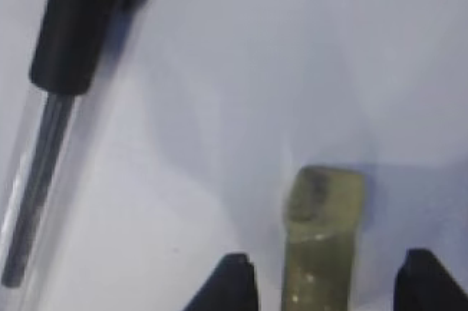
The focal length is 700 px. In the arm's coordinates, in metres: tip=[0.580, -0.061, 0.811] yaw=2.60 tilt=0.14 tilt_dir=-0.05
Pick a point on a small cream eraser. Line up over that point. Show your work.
Small cream eraser: pixel (322, 281)
Spot straight below the gripper: (320, 272)
Offset right in the picture ≈ 0.002 m
Offset up in the picture ≈ 0.003 m
Picture right, in the arm's axes = (cos(yaw), sin(yaw)) = (cos(2.60), sin(2.60)) = (-0.857, 0.516)
Picture up, in the arm's axes = (-sin(yaw), cos(yaw)) = (-0.516, -0.857)
Move = offset right × picture right + offset up × picture up = 0.002 × (-0.857, 0.516) + 0.003 × (-0.516, -0.857) = (-0.003, -0.002) m
New position = tip + move = (0.580, -0.061) + (-0.003, -0.002) = (0.577, -0.063) m
Distance to move = √((-0.003)² + (-0.002)²) = 0.004 m
Lined up before moving (within 0.02 m)? 0.004 < 0.02, so yes
